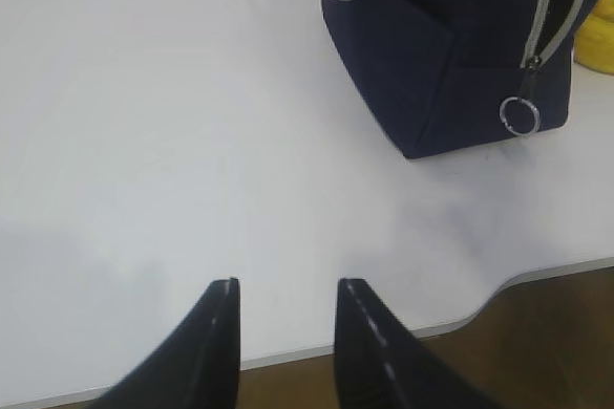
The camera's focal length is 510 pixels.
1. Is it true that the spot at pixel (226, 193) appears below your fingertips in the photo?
nope
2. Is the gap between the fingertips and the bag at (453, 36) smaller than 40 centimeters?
yep
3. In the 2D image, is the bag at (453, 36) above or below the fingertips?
above
